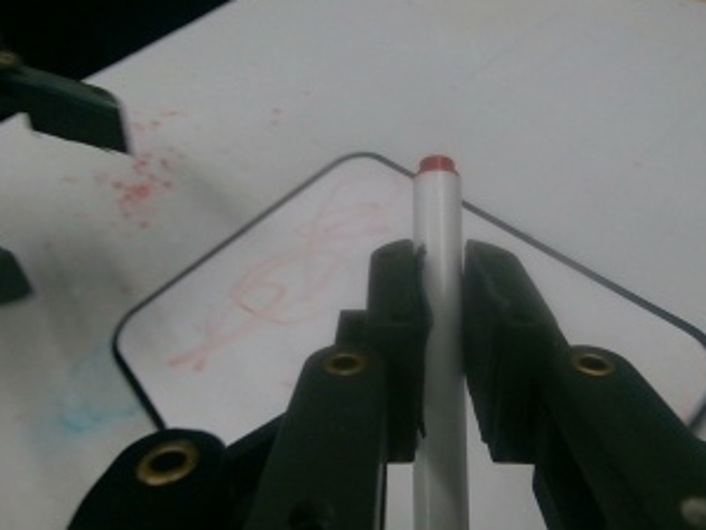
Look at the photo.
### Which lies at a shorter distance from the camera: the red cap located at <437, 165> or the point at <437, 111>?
It looks like the red cap located at <437, 165> is nearer.

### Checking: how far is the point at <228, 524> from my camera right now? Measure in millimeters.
Looks like 61 millimeters.

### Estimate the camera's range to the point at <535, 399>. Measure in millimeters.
About 74 millimeters.

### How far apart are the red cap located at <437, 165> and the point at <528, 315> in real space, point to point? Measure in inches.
Roughly 1.8 inches.

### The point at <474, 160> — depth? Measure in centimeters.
The point at <474, 160> sits about 25.7 centimeters away.

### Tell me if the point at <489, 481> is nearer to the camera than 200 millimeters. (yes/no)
yes

